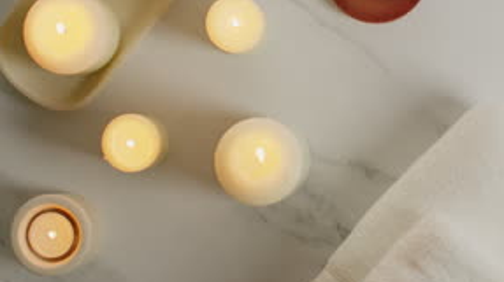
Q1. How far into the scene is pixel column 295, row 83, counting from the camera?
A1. 108.6 cm

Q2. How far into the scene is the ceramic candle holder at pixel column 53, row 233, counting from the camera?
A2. 103.8 cm

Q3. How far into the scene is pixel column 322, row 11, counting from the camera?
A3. 109.1 cm

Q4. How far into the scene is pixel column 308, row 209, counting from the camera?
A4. 108.2 cm

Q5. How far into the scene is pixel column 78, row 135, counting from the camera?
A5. 107.6 cm

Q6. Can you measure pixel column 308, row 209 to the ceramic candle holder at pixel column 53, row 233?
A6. 21.0 cm

